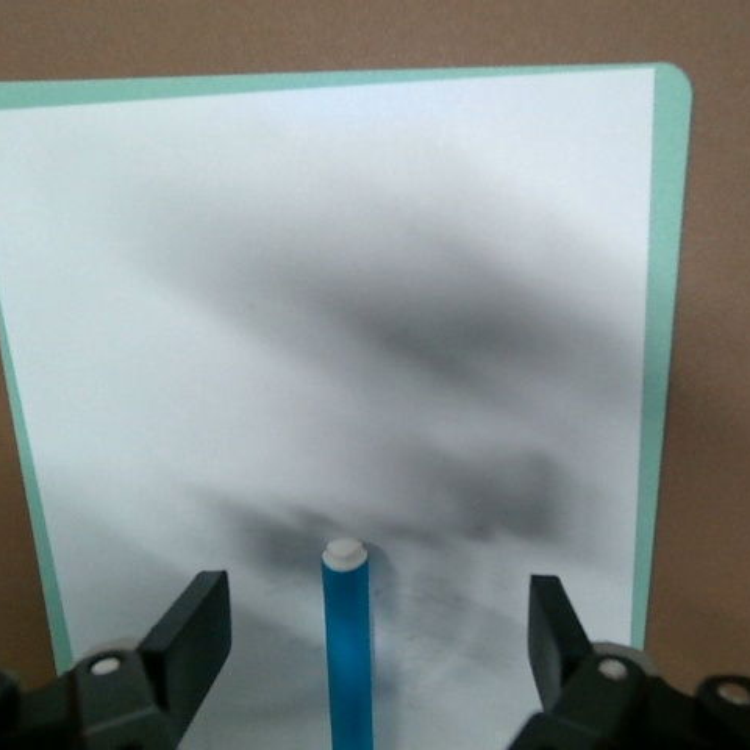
Relative to my fingers, the blue marker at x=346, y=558 is on my left.
The z-distance from the camera to the blue marker is 0.204 m.
